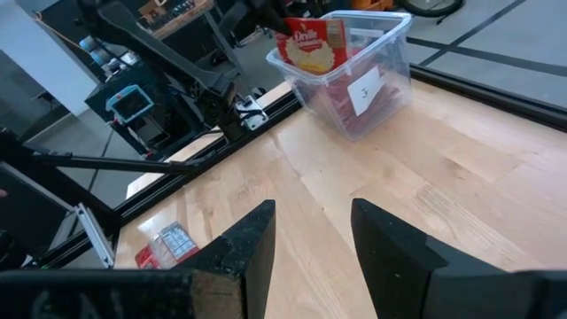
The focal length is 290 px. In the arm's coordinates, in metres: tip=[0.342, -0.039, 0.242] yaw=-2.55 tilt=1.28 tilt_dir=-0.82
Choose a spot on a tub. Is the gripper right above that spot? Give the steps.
Tub: pixel (372, 80)
Spot straight below the gripper: below the picture
Error right in the picture: about 0.066 m
Error up in the picture: about 0.359 m
Picture right, in the arm's axes = (cos(yaw), sin(yaw)) = (cos(-2.55), sin(-2.55)) = (-0.830, -0.558)
Picture up, in the arm's axes = (-sin(yaw), cos(yaw)) = (0.558, -0.830)
Move = error right * picture right + error up * picture up = 0.066 * (-0.830, -0.558) + 0.359 * (0.558, -0.830) = (0.146, -0.335) m
New position = tip + move = (0.342, -0.039) + (0.146, -0.335) = (0.488, -0.374) m
Distance to move = sqrt(0.146^2 + (-0.335)^2) = 0.365 m
Lined up (within 0.02 m)? 0.365 >= 0.02, so no
